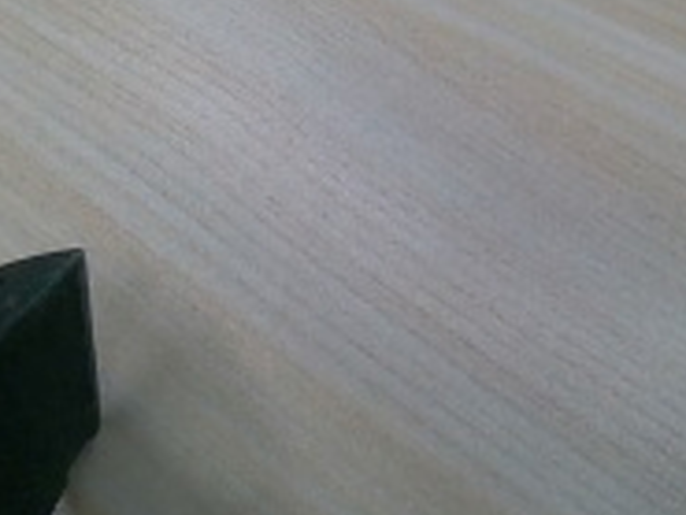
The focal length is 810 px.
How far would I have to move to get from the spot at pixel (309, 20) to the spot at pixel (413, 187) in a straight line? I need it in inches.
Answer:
1.4 inches.
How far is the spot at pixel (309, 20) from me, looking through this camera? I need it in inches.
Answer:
5.0 inches.
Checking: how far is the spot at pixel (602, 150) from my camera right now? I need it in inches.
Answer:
4.5 inches.
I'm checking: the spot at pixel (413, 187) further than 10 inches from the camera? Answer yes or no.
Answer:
No.
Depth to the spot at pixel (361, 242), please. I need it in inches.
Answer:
4.3 inches.
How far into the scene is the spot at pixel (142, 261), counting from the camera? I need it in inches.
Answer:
4.4 inches.
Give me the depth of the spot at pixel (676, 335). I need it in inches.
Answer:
4.0 inches.
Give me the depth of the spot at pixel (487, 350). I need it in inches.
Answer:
4.0 inches.
